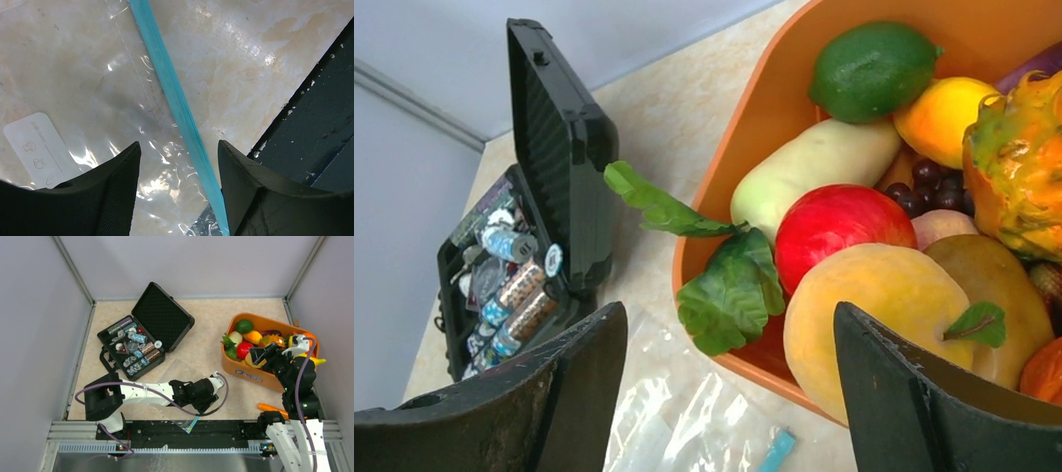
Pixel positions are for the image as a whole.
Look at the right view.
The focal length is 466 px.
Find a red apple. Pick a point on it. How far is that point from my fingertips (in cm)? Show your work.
Where the fingertips would meet: pixel (730, 309), depth ≈ 14.9 cm
Red apple: pixel (834, 226), depth ≈ 24.2 cm
Forward = object depth - fingertip depth = 24.2 - 14.9 = 9.3 cm
Right of the fingertips ≈ 5.2 cm
Down from the fingertips ≈ -3.0 cm
Distance = √(forward² + right² + down²) = √(9.3² + 5.2² + (-3.0)²) = 11.1 cm
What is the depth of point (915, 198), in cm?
32.1
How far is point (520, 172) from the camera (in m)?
0.70
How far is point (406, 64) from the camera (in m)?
0.80
